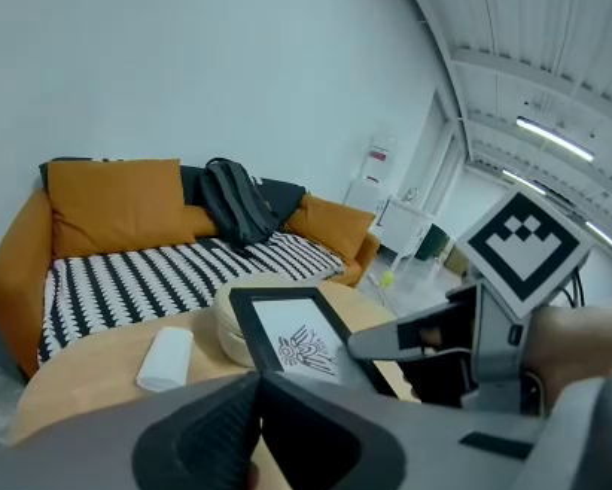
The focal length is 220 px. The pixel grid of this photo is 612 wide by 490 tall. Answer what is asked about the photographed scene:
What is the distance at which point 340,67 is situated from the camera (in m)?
1.378

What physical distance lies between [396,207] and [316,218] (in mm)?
1765

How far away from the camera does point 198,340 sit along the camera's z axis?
0.382 metres

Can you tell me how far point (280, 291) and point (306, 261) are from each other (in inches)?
35.04

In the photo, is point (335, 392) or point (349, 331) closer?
point (335, 392)

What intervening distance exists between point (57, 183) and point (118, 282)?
0.430 meters

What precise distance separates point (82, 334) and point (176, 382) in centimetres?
30.8

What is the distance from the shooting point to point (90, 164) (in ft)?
1.773

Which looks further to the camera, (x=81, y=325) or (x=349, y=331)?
(x=81, y=325)

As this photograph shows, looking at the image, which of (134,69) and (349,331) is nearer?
(349,331)

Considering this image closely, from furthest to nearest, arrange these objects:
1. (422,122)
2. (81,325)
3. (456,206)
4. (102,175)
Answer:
(456,206), (422,122), (102,175), (81,325)

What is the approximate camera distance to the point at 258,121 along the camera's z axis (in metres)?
1.147

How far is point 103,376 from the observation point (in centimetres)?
22.6

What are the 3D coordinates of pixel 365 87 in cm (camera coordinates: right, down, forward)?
(52.2, -125.7, 164.7)

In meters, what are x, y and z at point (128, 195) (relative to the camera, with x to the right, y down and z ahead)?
(-0.610, -0.187, 0.627)

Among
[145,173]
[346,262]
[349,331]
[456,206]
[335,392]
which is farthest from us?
[456,206]

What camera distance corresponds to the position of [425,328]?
0.506 feet

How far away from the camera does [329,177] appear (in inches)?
71.52

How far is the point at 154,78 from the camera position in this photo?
0.674 meters

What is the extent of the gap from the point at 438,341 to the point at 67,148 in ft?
3.751

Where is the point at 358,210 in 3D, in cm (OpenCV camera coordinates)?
(32.5, -21.2, 141.5)

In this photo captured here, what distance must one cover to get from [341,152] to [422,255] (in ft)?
9.513

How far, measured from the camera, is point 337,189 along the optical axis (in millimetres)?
1965
